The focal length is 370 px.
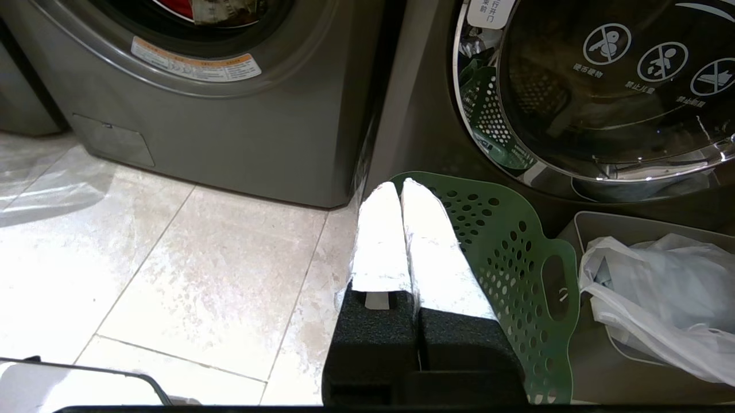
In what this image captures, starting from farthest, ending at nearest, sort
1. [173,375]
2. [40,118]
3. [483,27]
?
1. [40,118]
2. [173,375]
3. [483,27]

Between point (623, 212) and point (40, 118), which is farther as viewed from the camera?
point (40, 118)

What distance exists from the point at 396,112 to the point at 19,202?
86.4 cm

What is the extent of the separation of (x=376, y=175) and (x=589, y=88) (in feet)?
1.34

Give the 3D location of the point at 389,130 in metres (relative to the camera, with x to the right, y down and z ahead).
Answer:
(0.039, -0.144, 0.693)

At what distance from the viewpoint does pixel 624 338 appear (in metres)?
0.58

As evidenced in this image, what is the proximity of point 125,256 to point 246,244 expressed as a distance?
24.9cm

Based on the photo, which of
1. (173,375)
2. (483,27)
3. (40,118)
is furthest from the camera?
(40,118)

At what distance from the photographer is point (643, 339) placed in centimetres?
54.8

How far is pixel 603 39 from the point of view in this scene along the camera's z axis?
48.1 cm

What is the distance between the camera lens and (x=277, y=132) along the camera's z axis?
750mm

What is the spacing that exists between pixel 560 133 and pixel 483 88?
0.510 ft

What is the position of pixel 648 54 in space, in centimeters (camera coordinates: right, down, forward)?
(36.8, -20.1, 48.5)

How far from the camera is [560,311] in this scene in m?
0.56

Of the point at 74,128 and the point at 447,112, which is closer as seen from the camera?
the point at 447,112

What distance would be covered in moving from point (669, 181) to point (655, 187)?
0.02m

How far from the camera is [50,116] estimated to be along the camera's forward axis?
0.89 metres

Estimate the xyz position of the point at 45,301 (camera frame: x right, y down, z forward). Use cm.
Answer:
(-62.5, 18.2, 71.5)

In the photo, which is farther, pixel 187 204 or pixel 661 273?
pixel 187 204

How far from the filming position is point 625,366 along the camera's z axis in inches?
24.55

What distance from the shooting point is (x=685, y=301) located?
22.22 inches

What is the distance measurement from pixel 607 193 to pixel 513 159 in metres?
0.18

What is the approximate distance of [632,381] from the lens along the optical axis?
0.66m
